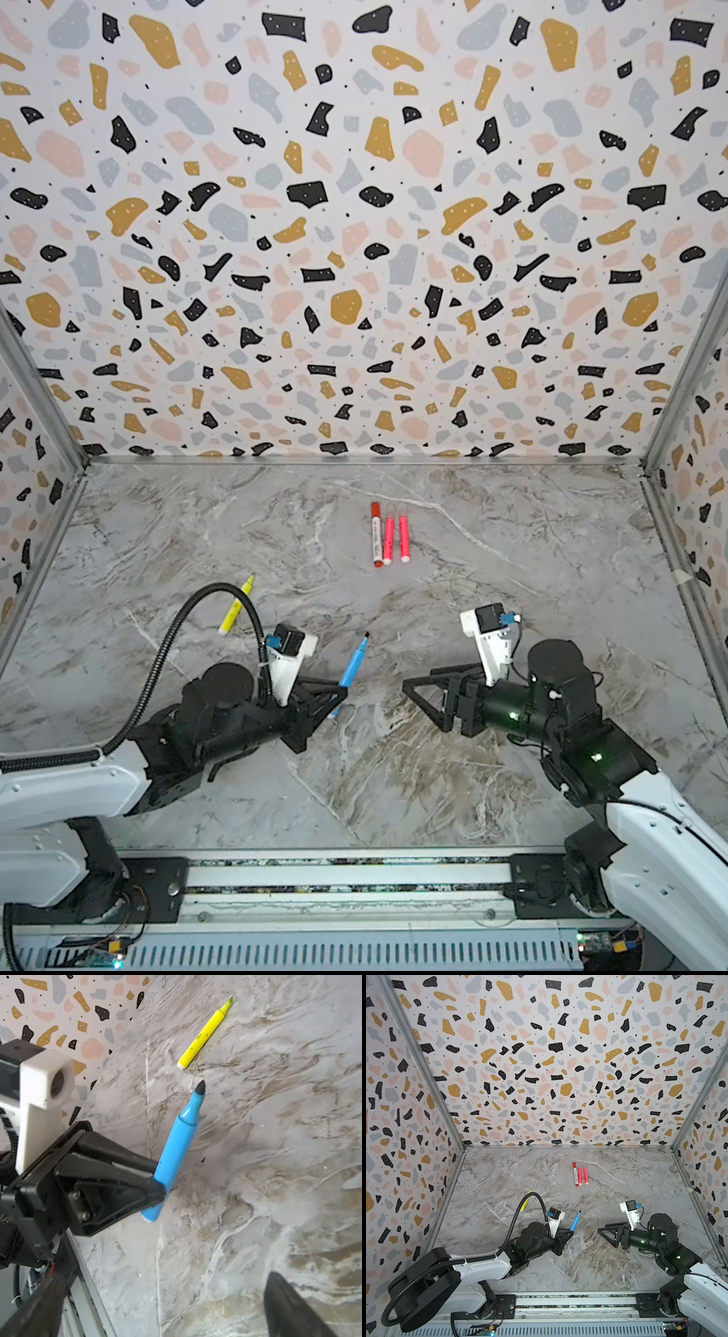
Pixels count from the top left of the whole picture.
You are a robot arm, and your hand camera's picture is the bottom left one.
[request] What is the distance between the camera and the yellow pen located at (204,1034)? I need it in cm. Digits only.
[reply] 41.5
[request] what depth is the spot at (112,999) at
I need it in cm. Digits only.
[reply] 71.2
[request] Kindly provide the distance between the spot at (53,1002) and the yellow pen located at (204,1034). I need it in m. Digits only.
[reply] 0.452
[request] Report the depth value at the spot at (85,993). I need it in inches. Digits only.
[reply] 26.5
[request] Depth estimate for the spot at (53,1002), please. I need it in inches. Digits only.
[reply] 25.2
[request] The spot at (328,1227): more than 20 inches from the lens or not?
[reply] No.
